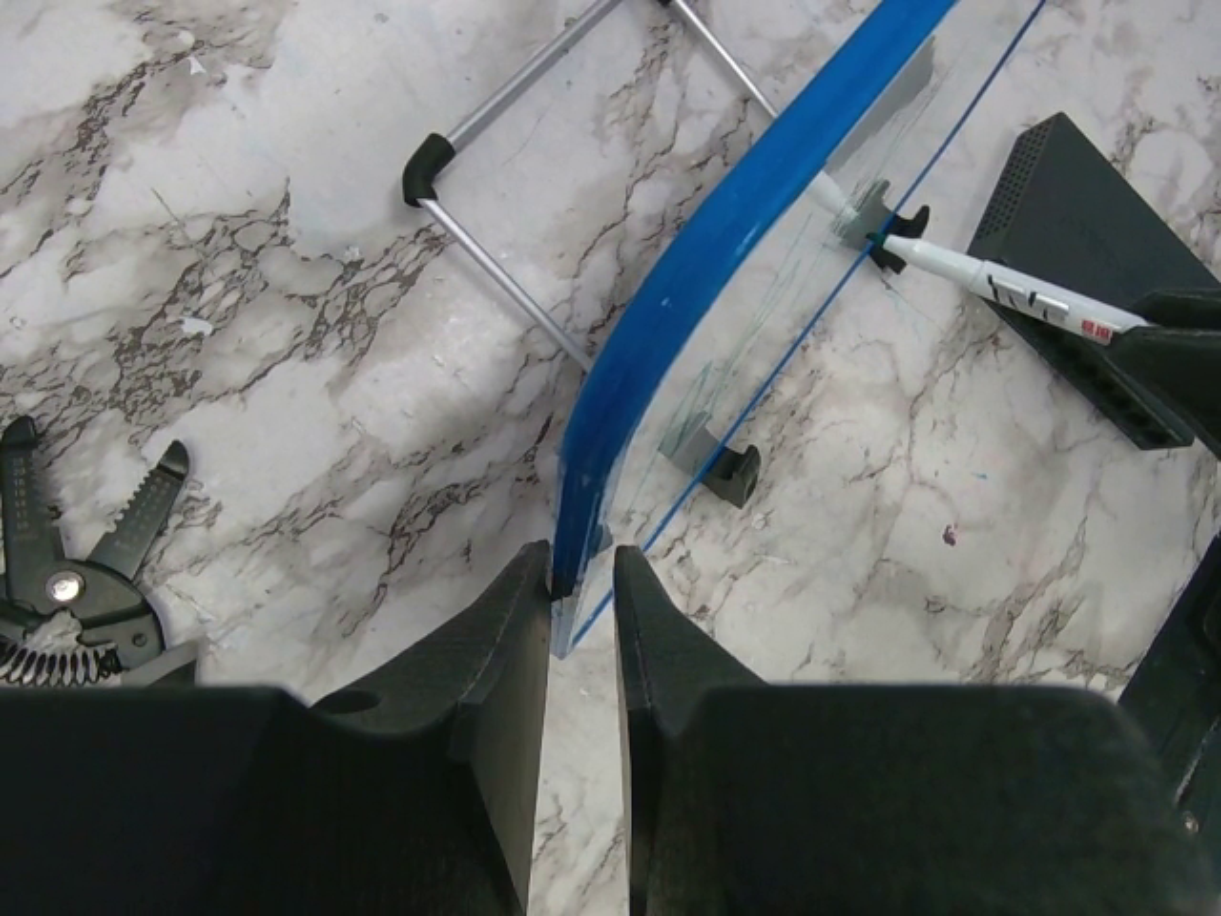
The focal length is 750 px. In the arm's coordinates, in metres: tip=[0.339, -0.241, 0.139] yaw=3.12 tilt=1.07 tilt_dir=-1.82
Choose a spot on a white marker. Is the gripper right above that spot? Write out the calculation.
White marker: at (1082, 315)
Where the gripper would land: (463, 570)
Error right in the picture: about 0.149 m
Error up in the picture: about 0.071 m
Picture right, in the arm's axes = (cos(yaw), sin(yaw)) = (cos(3.12), sin(3.12)) = (-1.000, 0.022)
Picture up, in the arm's axes = (-sin(yaw), cos(yaw)) = (-0.022, -1.000)
Move = error right * picture right + error up * picture up = 0.149 * (-1.000, 0.022) + 0.071 * (-0.022, -1.000) = (-0.151, -0.068) m
New position = tip + move = (0.339, -0.241) + (-0.151, -0.068) = (0.188, -0.309) m
Length of the move = sqrt((-0.151)^2 + (-0.068)^2) = 0.166 m
Lined up (within 0.02 m)? 0.166 >= 0.02, so no
